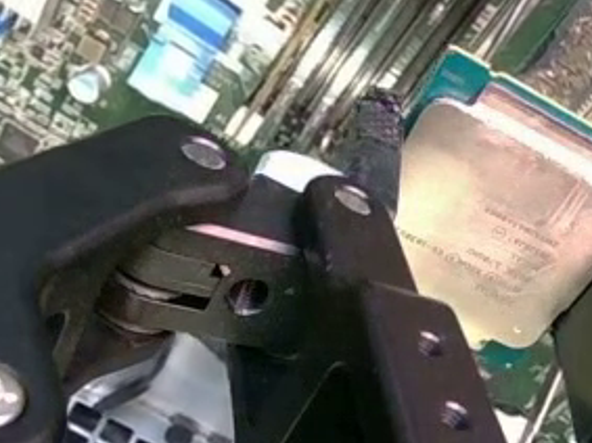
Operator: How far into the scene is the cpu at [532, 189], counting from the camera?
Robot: 14.1 cm
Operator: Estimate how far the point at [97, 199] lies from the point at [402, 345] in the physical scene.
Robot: 3.5 cm
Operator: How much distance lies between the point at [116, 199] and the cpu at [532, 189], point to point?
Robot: 7.7 cm
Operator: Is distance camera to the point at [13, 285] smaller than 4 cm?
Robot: nope
